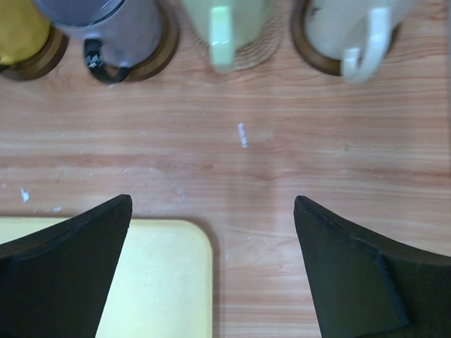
Which direction and how far sideways to align the fingertips with the cream cup @ (352, 29)? (Unit: inches) No need to be exact. Count right as positive.
4
Please report the distance between the fingertips and the grey-purple cup @ (106, 24). (Unit: inches) No need to be exact.
7
How far must the jaws travel forward to reach the level of the cream cup @ (352, 29)? (Unit: inches) No need to be exact.
6
How far is the pale green cup @ (221, 21) from my fingertips? (Unit: inches) No need to be exact.
5
